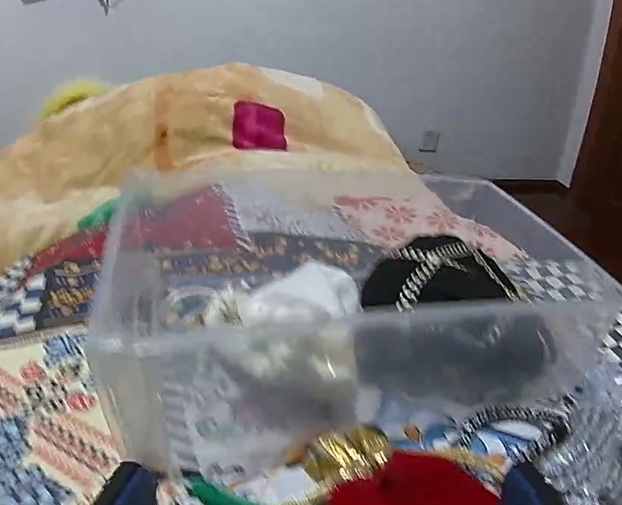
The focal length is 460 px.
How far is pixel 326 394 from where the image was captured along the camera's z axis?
17.9cm

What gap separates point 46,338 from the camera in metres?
0.242

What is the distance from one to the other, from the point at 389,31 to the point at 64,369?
5.277 ft

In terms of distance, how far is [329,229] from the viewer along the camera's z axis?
0.326 m

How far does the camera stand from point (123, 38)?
4.058 feet

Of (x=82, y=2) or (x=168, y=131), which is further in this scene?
(x=82, y=2)

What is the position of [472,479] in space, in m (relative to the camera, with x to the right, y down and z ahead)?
(0.060, 0.082, 0.149)

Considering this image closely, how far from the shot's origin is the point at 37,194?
57.3 cm

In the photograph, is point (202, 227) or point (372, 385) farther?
point (202, 227)

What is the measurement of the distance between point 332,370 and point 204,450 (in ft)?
0.217

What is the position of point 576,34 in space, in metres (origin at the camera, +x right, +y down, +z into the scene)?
(1.200, -1.094, 1.744)

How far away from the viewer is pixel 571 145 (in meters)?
2.059

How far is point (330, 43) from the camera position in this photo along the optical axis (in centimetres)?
147.9

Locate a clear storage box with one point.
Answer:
(351, 322)

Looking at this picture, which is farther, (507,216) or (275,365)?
(507,216)

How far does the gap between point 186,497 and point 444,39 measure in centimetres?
179.0

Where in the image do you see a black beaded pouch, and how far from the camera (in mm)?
(441, 277), 237 mm

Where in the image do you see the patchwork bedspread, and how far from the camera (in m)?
(43, 397), 0.202 m

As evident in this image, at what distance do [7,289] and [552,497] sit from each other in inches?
16.69

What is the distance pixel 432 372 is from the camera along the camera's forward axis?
0.191 m
